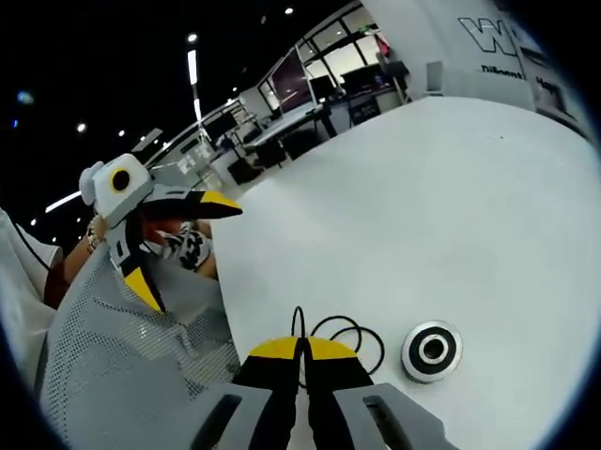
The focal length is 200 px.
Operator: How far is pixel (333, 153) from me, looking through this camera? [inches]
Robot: 18.1
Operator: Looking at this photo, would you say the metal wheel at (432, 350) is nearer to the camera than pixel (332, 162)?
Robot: Yes.
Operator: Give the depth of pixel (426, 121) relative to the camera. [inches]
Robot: 16.1
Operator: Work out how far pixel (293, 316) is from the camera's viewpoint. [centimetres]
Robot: 17.6
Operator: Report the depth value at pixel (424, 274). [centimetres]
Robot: 14.5
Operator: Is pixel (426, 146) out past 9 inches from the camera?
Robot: Yes.
